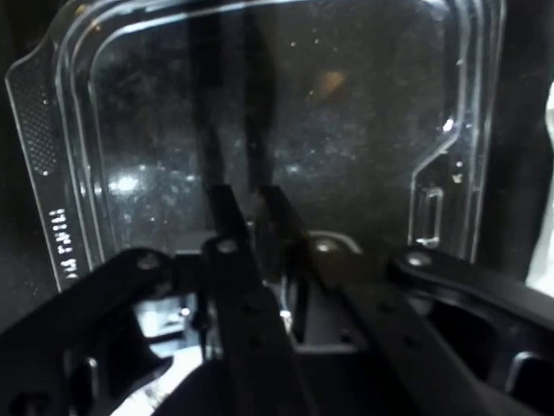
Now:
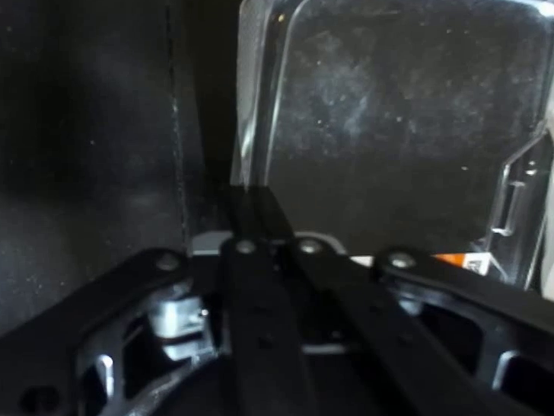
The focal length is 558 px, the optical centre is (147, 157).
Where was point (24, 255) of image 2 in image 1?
[21, 263]
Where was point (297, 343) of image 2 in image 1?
on the gripper
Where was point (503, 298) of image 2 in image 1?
on the gripper
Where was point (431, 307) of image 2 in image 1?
on the gripper
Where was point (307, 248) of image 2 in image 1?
on the gripper
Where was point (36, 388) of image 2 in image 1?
on the gripper
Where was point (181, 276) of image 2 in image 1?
on the gripper
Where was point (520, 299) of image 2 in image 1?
on the gripper
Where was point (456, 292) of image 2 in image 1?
on the gripper
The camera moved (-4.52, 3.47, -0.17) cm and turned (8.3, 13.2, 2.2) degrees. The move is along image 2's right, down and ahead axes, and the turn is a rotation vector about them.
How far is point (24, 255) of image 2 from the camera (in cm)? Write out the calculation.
In image 1: (21, 263)
Lens distortion: small
With the camera's turn undone = (21, 263) rotated by (-8.3, -13.2, -2.2) degrees = (-127, 371)
Parallax in x = -127 − 24 = -151 px
Pixels from centre = -127 − 147 = -274 px
Depth = (focal length × move right − pixels from centre × move ahead) ÷ parallax = (558 × (-4.52) − (-274) × (-0.17)) ÷ (-151) = (-2522.16 − 46.58) ÷ (-151) = -2568.74 ÷ (-151) = 17.0 cm
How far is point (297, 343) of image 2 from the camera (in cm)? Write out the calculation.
In image 1: it moves with the camera, so can't triangulate
Estimated depth ≈ 8.9 cm
